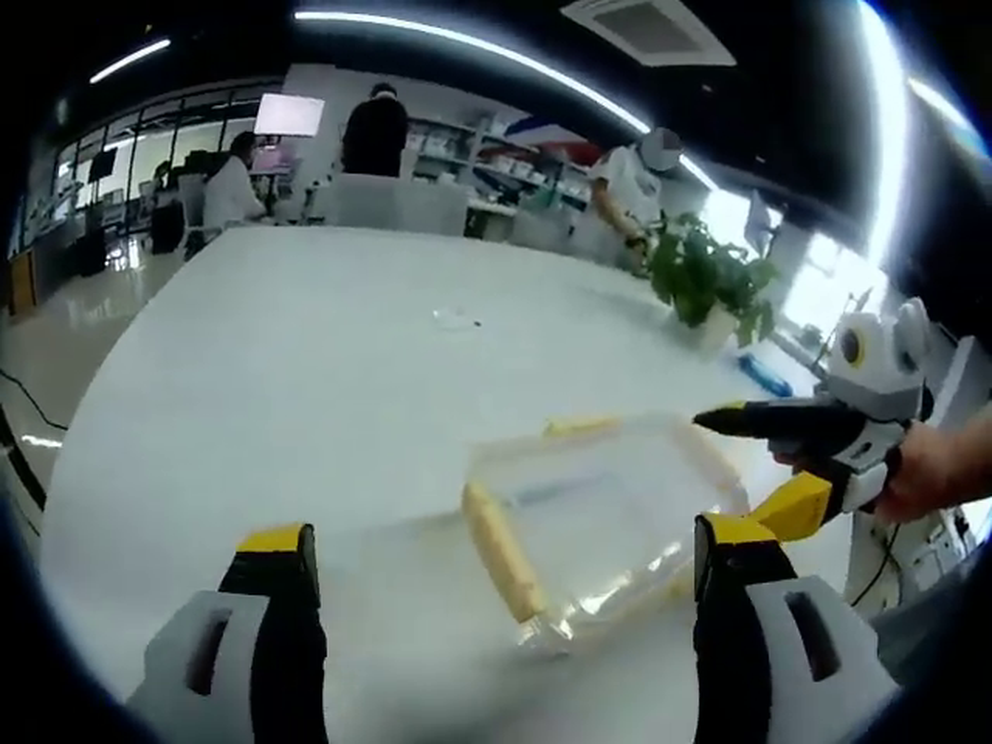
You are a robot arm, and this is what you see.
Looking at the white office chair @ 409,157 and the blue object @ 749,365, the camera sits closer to the blue object.
